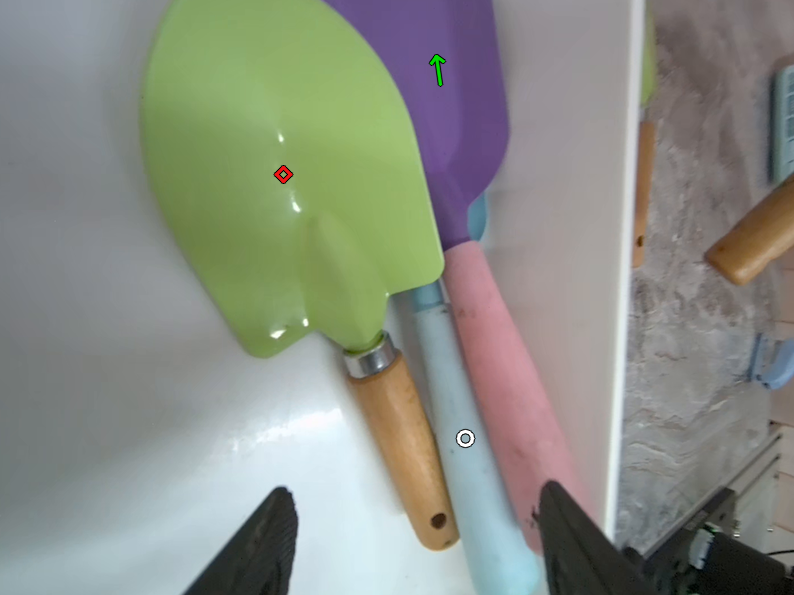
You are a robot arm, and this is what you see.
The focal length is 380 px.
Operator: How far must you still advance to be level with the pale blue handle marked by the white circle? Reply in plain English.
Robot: Looking down the gripper's axis, the fingertips are behind the pale blue handle marked by the white circle by 3.7cm.
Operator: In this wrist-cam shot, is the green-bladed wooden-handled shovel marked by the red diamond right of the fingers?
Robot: No
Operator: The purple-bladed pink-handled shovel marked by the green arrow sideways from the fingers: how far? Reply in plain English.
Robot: The side-to-side move that centers the gripper on the purple-bladed pink-handled shovel marked by the green arrow is 0.7cm right.
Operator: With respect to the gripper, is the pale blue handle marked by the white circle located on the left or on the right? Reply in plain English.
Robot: From the hand's current position, the pale blue handle marked by the white circle is to the right.
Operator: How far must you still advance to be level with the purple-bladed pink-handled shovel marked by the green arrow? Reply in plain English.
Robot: The axial distance from the jaws to the purple-bladed pink-handled shovel marked by the green arrow is 9.5cm.
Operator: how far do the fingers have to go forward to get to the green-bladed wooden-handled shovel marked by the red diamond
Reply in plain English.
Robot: The gripper's remaining advance to be level with the green-bladed wooden-handled shovel marked by the red diamond is 4.7cm.
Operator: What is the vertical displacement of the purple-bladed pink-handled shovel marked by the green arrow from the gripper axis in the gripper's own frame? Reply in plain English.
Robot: The vertical component of the purple-bladed pink-handled shovel marked by the green arrow's offset from the gripper axis, in the wrist image, is 9.5cm up.
